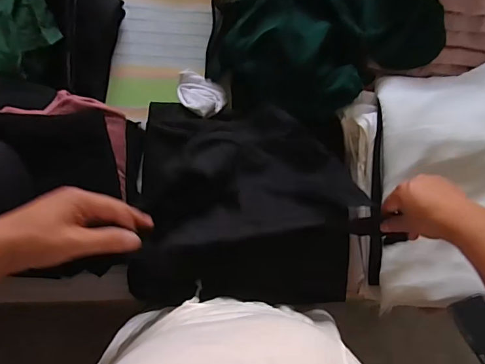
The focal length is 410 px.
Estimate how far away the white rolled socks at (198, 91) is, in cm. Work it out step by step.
Endpoints: (178, 80), (226, 105)
Actual span ≈ 8.9 cm
Apparent span = sqrt((226 - 178)^2 + (105 - 80)^2) = 54 px
Distance = focal length * actual span / apparent span = 410 * 8.9 / 54 = 67.6 cm
